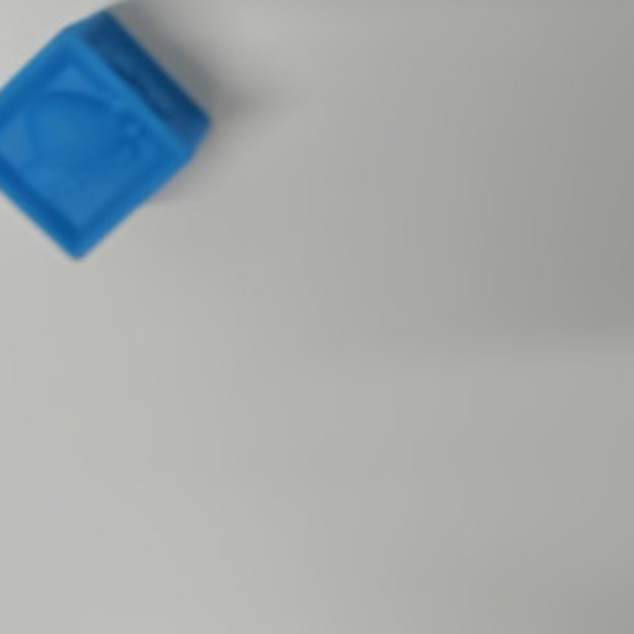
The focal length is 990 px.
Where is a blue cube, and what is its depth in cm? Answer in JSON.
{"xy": [94, 127], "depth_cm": 30.7}
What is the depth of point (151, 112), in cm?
30.5
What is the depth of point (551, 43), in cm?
34.4
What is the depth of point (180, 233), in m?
0.370
